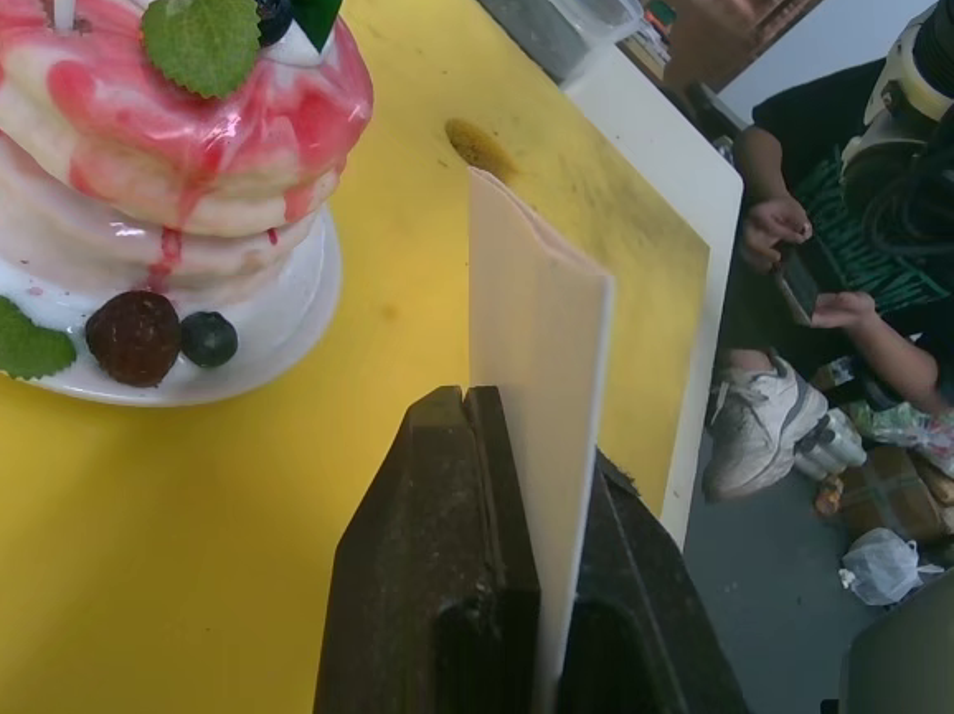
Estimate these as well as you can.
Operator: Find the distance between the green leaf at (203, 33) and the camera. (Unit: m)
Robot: approximately 0.102 metres
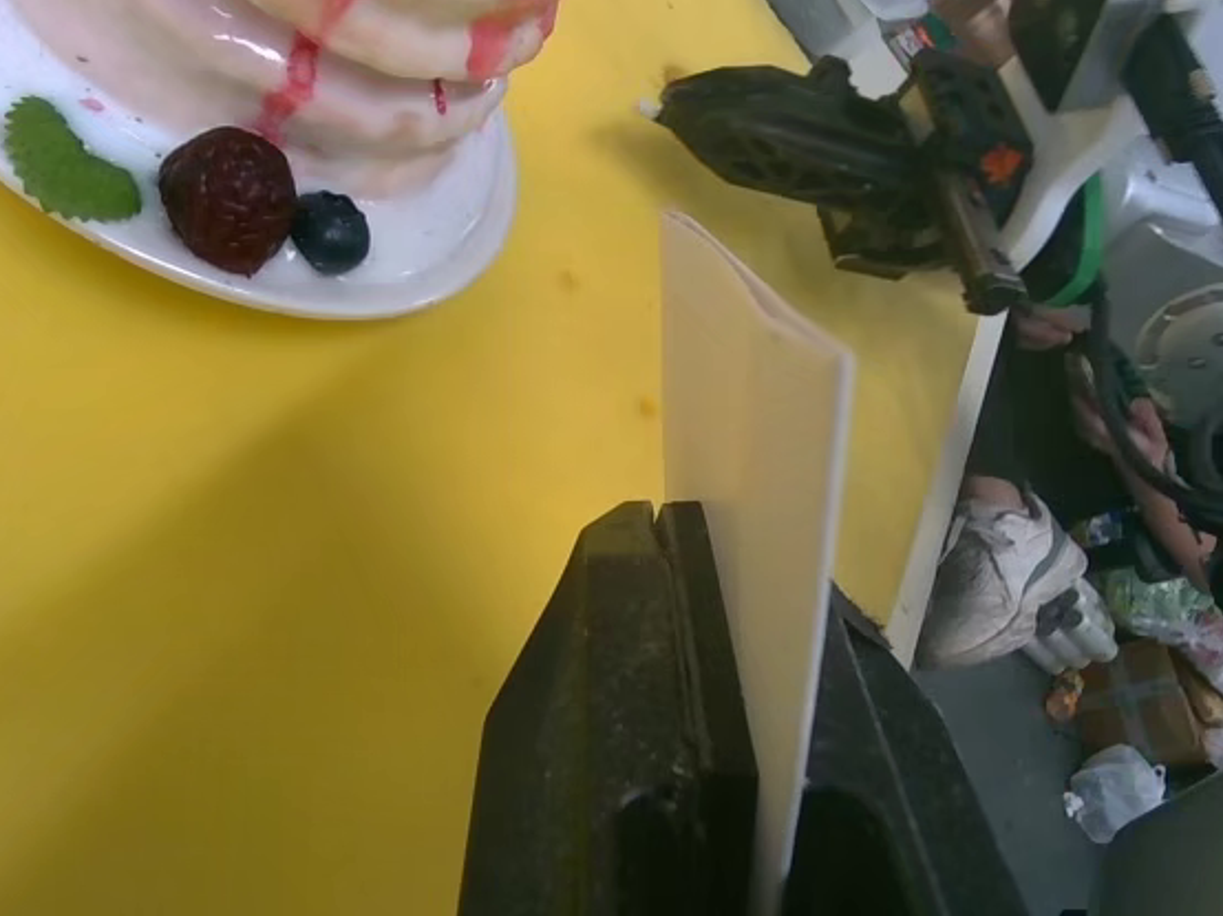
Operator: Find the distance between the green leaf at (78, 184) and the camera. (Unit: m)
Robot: approximately 0.110 metres
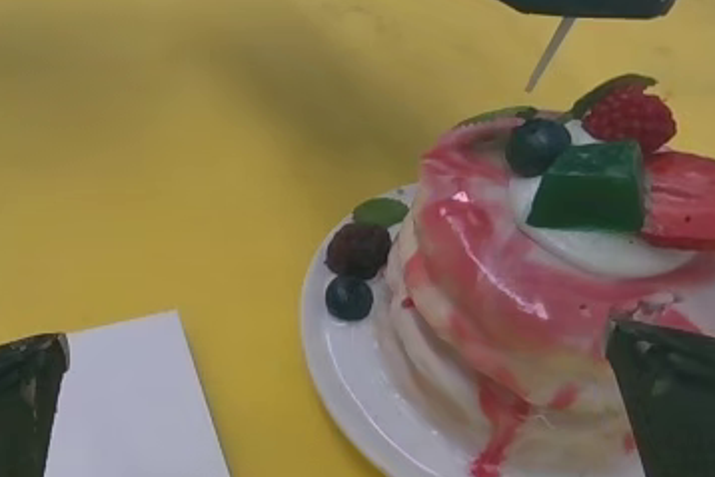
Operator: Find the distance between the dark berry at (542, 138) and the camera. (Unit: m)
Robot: approximately 0.178 metres
